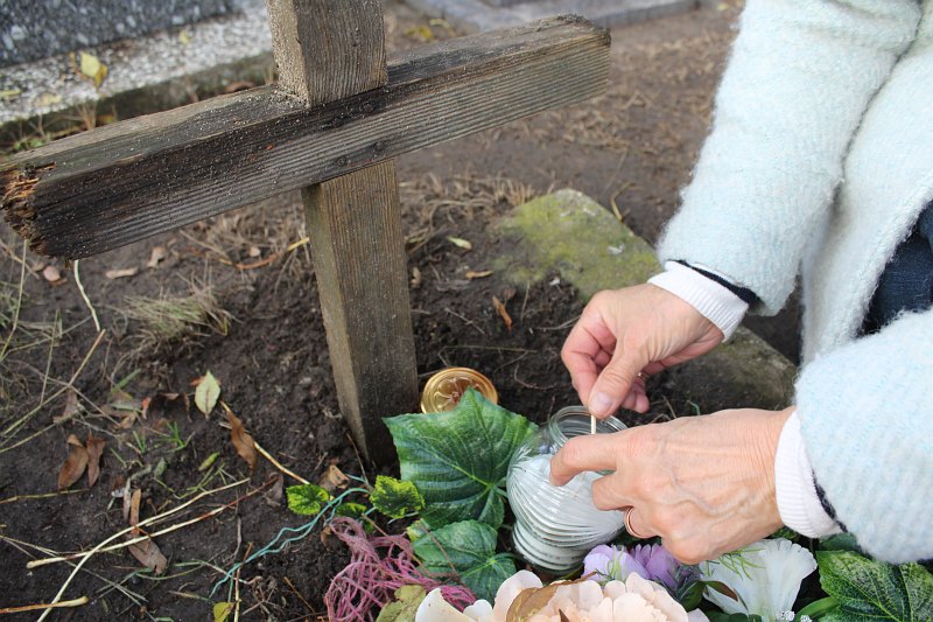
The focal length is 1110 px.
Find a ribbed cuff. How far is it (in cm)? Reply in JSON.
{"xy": [799, 486], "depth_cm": 69.2}
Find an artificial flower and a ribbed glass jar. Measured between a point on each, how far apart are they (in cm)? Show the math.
Artificial flower: at (569, 603), depth ≈ 71.0 cm
Ribbed glass jar: at (558, 507), depth ≈ 82.4 cm
Difference in the image plane ≈ 4.2 cm
Depth difference = 82.4 − 71.0 = 11.4 cm
Distance = √(difference in the image plane² + depth difference²) = √(4.2² + 11.4²) = 12.1 cm
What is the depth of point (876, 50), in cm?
85.9
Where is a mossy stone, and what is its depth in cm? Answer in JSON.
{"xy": [629, 264], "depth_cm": 119.1}
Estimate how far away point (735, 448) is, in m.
0.71
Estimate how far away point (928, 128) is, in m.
0.81
